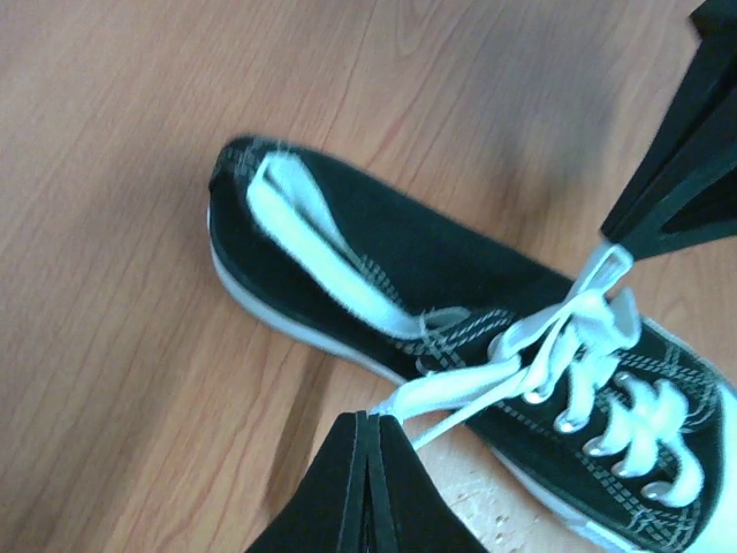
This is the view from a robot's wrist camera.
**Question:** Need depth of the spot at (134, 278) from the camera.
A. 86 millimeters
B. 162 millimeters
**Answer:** B.

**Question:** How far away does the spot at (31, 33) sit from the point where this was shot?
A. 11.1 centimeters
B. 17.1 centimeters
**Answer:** B.

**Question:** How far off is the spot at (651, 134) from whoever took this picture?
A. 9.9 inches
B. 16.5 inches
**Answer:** A.

